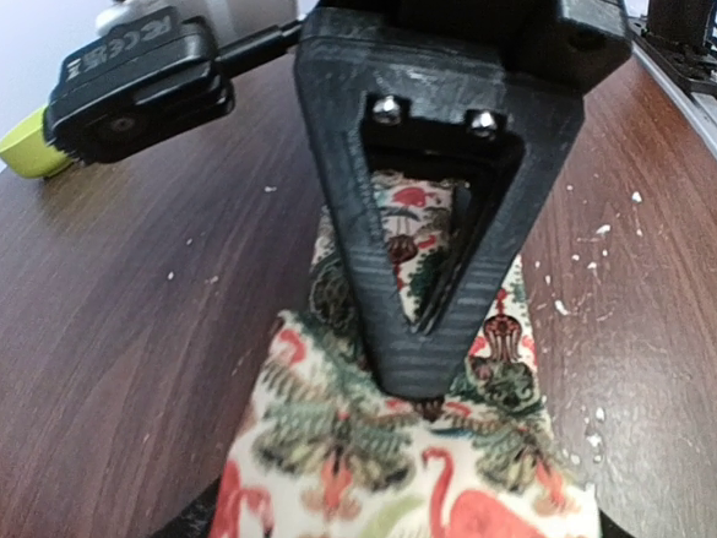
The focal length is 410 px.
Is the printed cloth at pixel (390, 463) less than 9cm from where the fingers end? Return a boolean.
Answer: True
